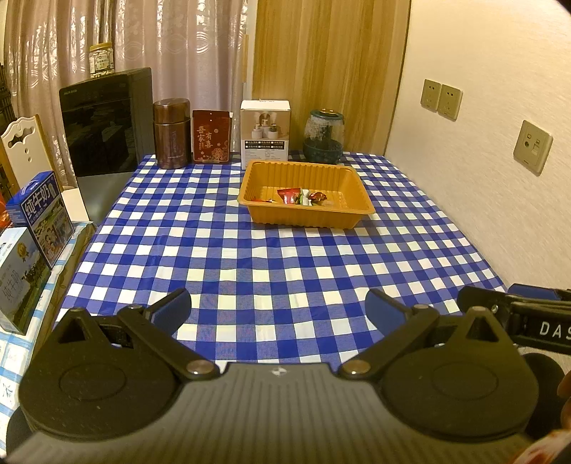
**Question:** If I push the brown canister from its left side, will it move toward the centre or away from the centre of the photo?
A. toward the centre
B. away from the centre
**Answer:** A

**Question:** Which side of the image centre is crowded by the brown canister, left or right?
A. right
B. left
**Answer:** B

